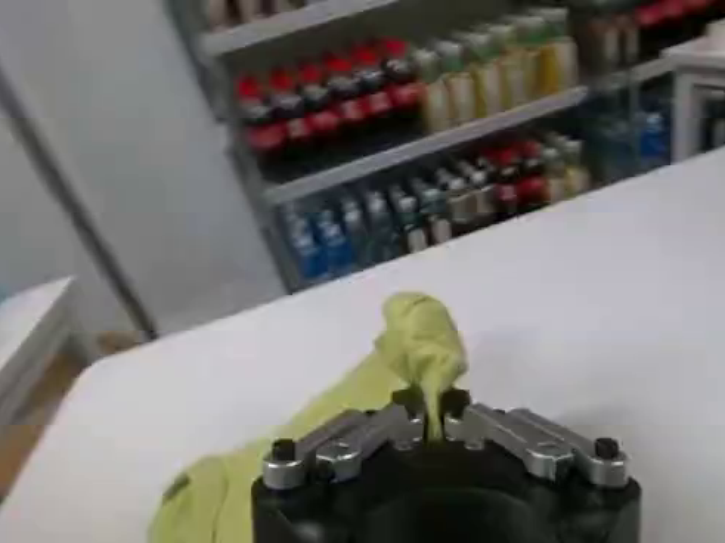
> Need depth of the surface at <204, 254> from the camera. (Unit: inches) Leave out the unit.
77
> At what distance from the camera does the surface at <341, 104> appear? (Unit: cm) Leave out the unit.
120
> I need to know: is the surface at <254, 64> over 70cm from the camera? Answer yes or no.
Yes.
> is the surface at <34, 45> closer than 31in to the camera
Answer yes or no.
No.
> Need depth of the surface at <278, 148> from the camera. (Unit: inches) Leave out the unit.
50
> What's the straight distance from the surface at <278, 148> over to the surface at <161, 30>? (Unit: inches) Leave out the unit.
28
